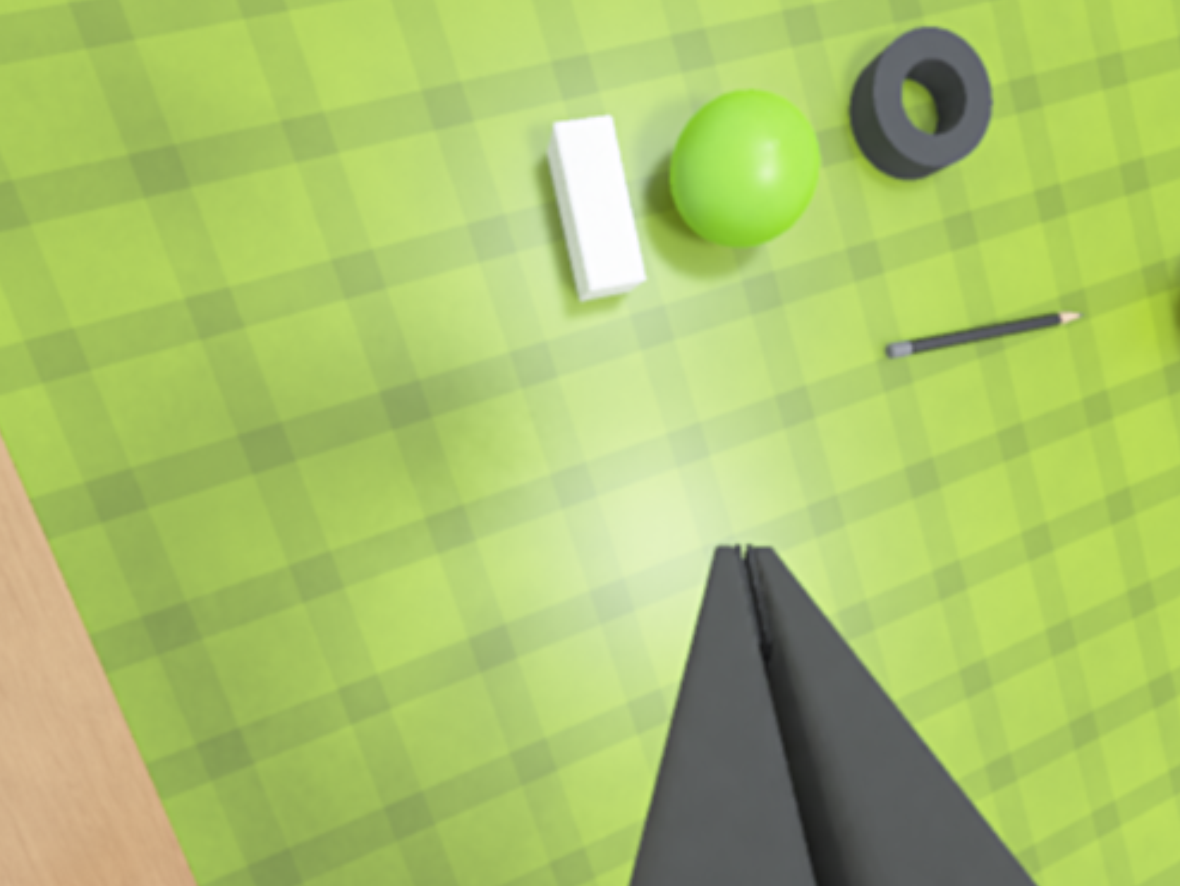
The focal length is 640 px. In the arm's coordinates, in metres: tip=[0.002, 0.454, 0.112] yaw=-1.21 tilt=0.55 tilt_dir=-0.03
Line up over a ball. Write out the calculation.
Ball: at (745, 168)
Going straight down, the gripper lands at: (597, 470)
Offset right in the image ≈ 0.043 m
Offset up in the image ≈ 0.110 m
Image right, in the arm's axes = (cos(yaw), sin(yaw)) = (cos(-1.21), sin(-1.21)) = (0.353, -0.936)
Image up, in the arm's axes = (-sin(yaw), cos(yaw)) = (0.936, 0.353)
Move = offset right · image right + offset up · image up = 0.043 · (0.353, -0.936) + 0.110 · (0.936, 0.353) = (0.118, -0.001) m
Goal = tip + move = (0.002, 0.454) + (0.118, -0.001) = (0.120, 0.453) m
Length of the move = √(0.118² + (-0.001)²) = 0.118 m
Lined up before moving (within 0.02 m)? 0.118 ≥ 0.02, so no
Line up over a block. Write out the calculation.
Block: at (594, 207)
Going straight down, the gripper lands at: (597, 470)
Offset right in the image ≈ -0.006 m
Offset up in the image ≈ 0.101 m
Image right, in the arm's axes = (cos(yaw), sin(yaw)) = (cos(-1.21), sin(-1.21)) = (0.353, -0.936)
Image up, in the arm's axes = (-sin(yaw), cos(yaw)) = (0.936, 0.353)
Move = offset right · image right + offset up · image up = -0.006 · (0.353, -0.936) + 0.101 · (0.936, 0.353) = (0.092, 0.041) m
Goal = tip + move = (0.002, 0.454) + (0.092, 0.041) = (0.094, 0.495) m
Length of the move = √(0.092² + 0.041²) = 0.101 m
Lined up before moving (within 0.02 m)? 0.101 ≥ 0.02, so no
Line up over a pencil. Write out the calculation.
Pencil: at (977, 334)
Going straight down, the gripper lands at: (597, 470)
Offset right in the image ≈ 0.179 m
Offset up in the image ≈ 0.062 m
Image right, in the arm's axes = (cos(yaw), sin(yaw)) = (cos(-1.21), sin(-1.21)) = (0.353, -0.936)
Image up, in the arm's axes = (-sin(yaw), cos(yaw)) = (0.936, 0.353)
Move = offset right · image right + offset up · image up = 0.179 · (0.353, -0.936) + 0.062 · (0.936, 0.353) = (0.121, -0.146) m
Goal = tip + move = (0.002, 0.454) + (0.121, -0.146) = (0.123, 0.308) m
Length of the move = √(0.121² + (-0.146)²) = 0.190 m
Lined up before moving (within 0.02 m)? 0.190 ≥ 0.02, so no
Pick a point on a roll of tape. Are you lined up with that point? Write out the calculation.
Roll of tape: at (949, 94)
Going straight down, the gripper lands at: (597, 470)
Offset right in the image ≈ 0.157 m
Offset up in the image ≈ 0.167 m
Image right, in the arm's axes = (cos(yaw), sin(yaw)) = (cos(-1.21), sin(-1.21)) = (0.353, -0.936)
Image up, in the arm's axes = (-sin(yaw), cos(yaw)) = (0.936, 0.353)
Move = offset right · image right + offset up · image up = 0.157 · (0.353, -0.936) + 0.167 · (0.936, 0.353) = (0.212, -0.088) m
Goal = tip + move = (0.002, 0.454) + (0.212, -0.088) = (0.214, 0.366) m
Length of the move = √(0.212² + (-0.088)²) = 0.230 m
Lined up (within 0.02 m)? 0.230 ≥ 0.02, so no
